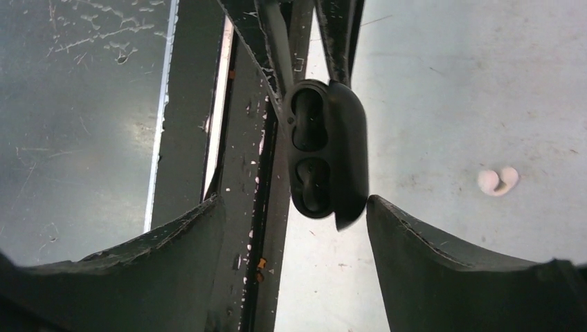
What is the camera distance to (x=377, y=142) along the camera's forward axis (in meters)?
0.27

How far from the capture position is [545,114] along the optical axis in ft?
0.76

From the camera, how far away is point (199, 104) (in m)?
0.31

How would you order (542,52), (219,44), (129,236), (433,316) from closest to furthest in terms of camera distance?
(433,316), (542,52), (219,44), (129,236)

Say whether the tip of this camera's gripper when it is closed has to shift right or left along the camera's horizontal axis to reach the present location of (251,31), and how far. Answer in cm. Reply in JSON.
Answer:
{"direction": "left", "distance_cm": 1.7}

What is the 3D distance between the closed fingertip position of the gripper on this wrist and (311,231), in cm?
13.8

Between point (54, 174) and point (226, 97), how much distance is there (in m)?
0.25

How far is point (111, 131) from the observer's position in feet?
1.13

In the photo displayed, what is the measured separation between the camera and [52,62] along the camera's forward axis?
37.5 centimetres

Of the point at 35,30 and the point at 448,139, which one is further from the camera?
the point at 35,30

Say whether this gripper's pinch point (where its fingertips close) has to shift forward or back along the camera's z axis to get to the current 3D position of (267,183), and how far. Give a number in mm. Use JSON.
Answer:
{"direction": "forward", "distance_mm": 147}

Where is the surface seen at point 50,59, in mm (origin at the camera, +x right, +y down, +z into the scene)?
(-312, -136, 375)

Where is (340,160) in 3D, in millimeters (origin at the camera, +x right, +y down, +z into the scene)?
(18, -2, 120)

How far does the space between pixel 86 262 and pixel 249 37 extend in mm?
98

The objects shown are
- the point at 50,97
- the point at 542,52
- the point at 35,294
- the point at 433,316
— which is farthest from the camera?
the point at 50,97

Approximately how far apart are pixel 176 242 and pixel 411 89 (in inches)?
9.23

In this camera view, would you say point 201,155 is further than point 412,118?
Yes

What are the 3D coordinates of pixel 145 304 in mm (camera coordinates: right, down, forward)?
(-37, 34, 72)

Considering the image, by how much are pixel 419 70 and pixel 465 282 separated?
0.23 metres

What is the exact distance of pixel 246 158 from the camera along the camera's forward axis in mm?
298

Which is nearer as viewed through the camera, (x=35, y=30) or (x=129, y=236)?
(x=129, y=236)

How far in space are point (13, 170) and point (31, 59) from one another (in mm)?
148

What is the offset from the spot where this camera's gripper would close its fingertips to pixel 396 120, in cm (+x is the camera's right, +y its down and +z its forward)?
(8.9, -5.8, 11.2)

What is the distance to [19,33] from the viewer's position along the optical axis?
392 millimetres

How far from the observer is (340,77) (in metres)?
0.13

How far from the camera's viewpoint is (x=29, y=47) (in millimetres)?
387

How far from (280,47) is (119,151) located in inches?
11.20
